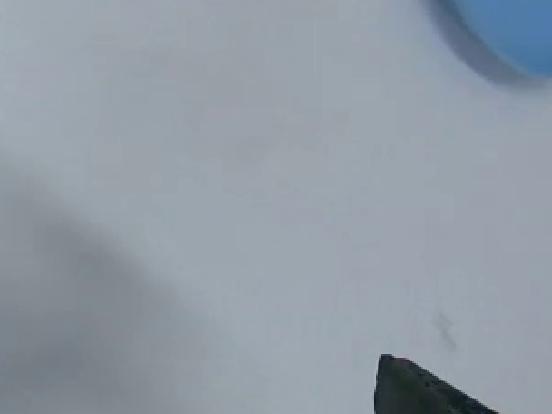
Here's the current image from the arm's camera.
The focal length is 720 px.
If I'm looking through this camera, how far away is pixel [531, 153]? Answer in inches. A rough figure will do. Somewhere near 18 inches.
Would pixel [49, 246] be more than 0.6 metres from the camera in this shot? no
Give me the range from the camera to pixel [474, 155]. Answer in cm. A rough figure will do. Its depth is about 42 centimetres.
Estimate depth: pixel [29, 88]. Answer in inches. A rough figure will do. Roughly 11 inches.
